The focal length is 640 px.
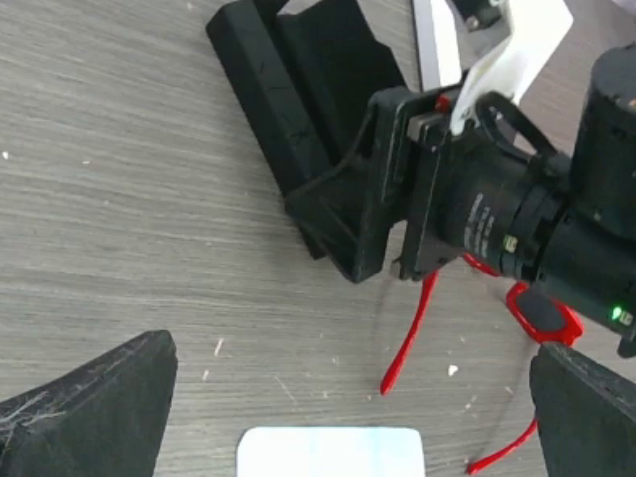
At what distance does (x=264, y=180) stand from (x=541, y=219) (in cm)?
18.2

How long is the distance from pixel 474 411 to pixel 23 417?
1.302 feet

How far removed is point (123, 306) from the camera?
0.316m

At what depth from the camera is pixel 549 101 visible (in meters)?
0.650

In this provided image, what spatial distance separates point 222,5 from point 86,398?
360 mm

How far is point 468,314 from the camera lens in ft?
1.547

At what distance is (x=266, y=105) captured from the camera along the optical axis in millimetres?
380

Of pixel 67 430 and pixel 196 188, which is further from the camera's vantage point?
pixel 196 188

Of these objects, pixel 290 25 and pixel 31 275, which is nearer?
pixel 31 275

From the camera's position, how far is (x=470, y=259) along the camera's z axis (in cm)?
48.4

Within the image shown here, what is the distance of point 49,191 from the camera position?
312mm

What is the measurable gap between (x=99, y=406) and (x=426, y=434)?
0.337 meters

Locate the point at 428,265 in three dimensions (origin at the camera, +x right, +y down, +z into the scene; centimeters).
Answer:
(5.7, 1.4, 32.1)

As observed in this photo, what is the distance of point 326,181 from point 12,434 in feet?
0.865

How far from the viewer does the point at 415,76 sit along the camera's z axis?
1.703 feet

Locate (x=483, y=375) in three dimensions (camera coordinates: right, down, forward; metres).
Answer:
(0.123, 0.103, 0.459)

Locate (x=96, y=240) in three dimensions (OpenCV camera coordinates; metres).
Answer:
(-0.108, 0.001, 0.319)

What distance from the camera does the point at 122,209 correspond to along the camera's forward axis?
332mm

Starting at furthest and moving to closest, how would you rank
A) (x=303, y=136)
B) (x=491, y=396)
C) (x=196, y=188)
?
(x=491, y=396) > (x=303, y=136) > (x=196, y=188)

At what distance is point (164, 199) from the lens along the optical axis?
1.143ft

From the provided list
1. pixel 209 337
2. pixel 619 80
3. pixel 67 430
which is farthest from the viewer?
pixel 209 337

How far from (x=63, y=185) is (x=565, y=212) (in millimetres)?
235
